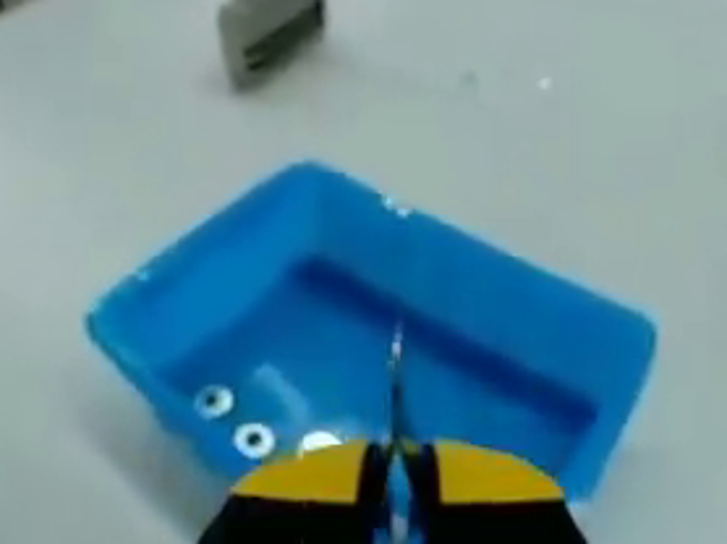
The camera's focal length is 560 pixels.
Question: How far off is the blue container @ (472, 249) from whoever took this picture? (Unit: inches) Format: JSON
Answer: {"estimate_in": 8.3}

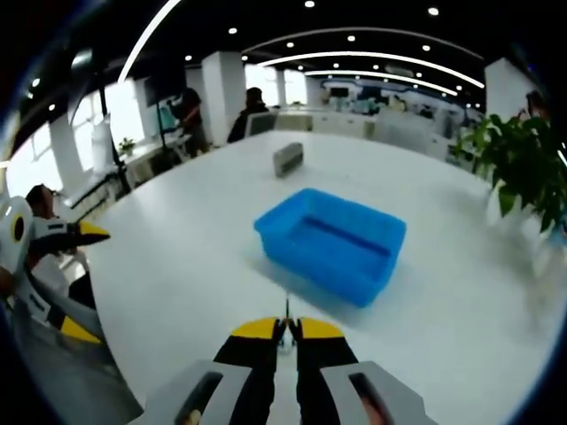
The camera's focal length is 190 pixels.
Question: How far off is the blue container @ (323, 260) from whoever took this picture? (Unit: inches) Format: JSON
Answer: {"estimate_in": 7.2}

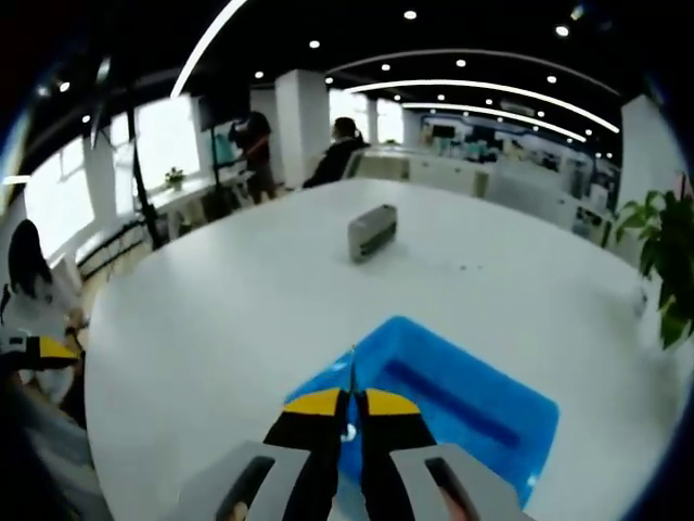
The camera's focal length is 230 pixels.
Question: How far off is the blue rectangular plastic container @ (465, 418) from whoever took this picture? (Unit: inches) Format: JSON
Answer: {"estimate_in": 5.9}

